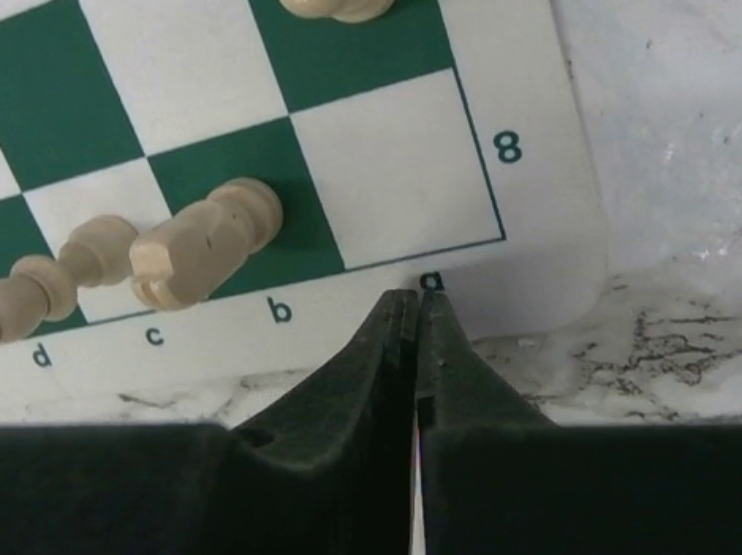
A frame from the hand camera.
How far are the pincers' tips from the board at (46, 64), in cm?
9.7

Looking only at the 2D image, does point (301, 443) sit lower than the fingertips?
yes

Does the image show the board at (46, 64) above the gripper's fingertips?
yes

